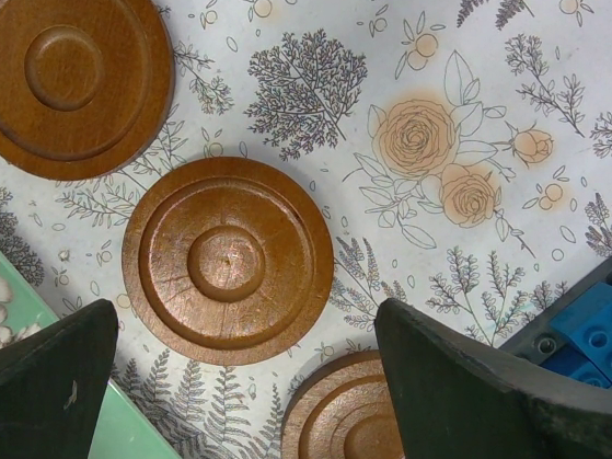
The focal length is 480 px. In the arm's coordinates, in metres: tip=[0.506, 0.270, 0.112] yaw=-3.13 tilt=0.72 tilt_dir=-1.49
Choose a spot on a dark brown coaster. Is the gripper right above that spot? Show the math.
Dark brown coaster: pixel (226, 250)
Spot straight below the gripper: (260, 255)
Error right in the image ≈ -0.019 m
Error up in the image ≈ 0.002 m
Image right, in the arm's axes = (cos(yaw), sin(yaw)) = (cos(-3.13), sin(-3.13)) = (-1.000, -0.012)
Image up, in the arm's axes = (-sin(yaw), cos(yaw)) = (0.012, -1.000)
Move = error right × image right + error up × image up = -0.019 × (-1.000, -0.012) + 0.002 × (0.012, -1.000) = (0.019, -0.002) m
Target = tip + move = (0.506, 0.270) + (0.019, -0.002) = (0.525, 0.268) m
Distance to move = √(0.019² + (-0.002)²) = 0.019 m
Lined up (within 0.02 m)? 0.019 < 0.02, so yes
